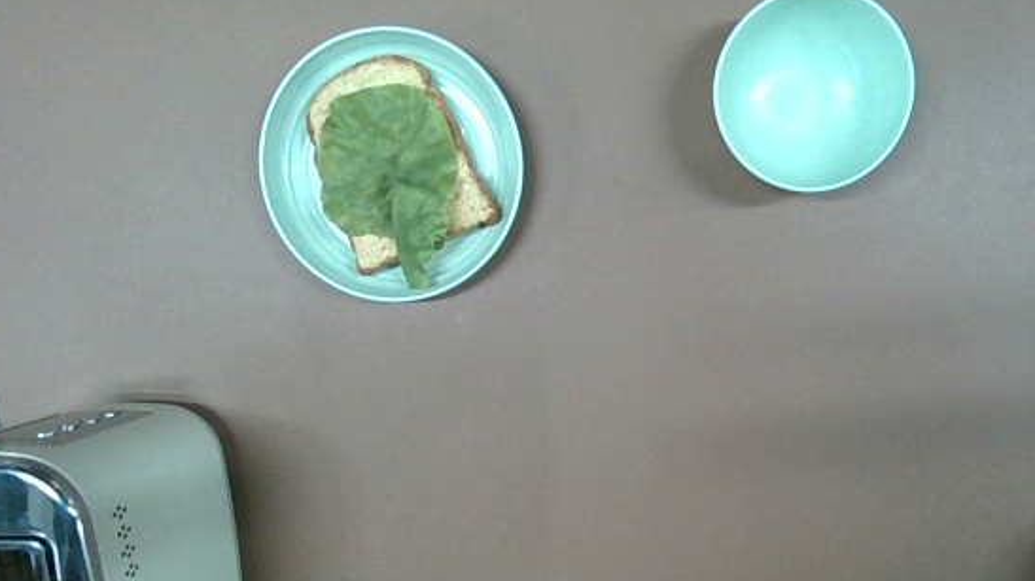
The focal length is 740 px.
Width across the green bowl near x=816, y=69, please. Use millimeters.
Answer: 135 millimeters
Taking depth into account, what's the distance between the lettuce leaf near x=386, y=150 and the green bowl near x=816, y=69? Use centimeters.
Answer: 31.7 centimeters
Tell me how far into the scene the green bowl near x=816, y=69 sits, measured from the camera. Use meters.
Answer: 0.529 meters
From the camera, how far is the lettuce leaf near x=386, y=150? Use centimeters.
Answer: 53.2 centimeters
